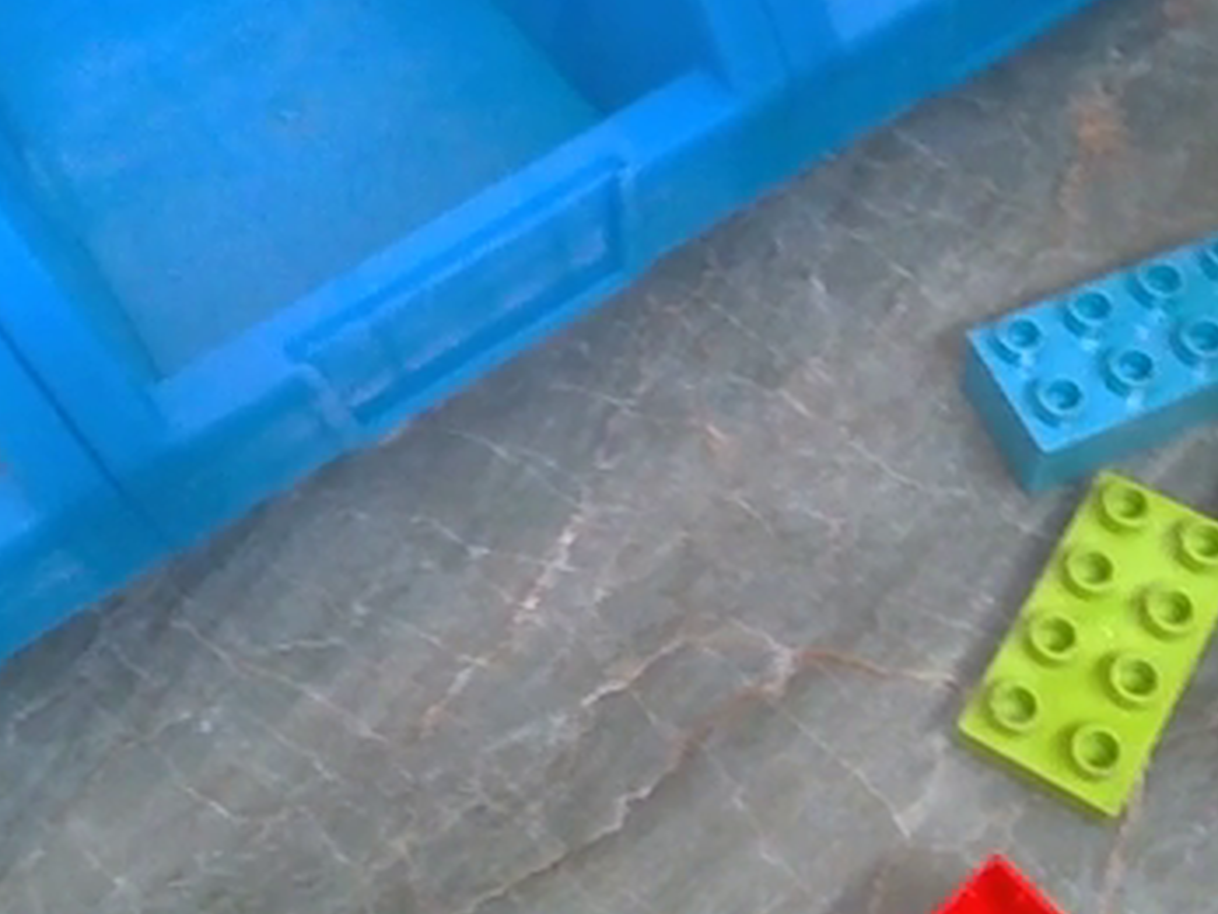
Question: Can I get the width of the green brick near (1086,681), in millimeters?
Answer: Around 31 mm, I'd say.

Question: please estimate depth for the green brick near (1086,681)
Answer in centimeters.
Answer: 25.7 cm from the camera.

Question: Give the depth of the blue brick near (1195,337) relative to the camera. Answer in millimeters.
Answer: About 278 mm from the camera.

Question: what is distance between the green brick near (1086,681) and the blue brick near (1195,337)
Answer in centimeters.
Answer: Close to 7.5 cm.

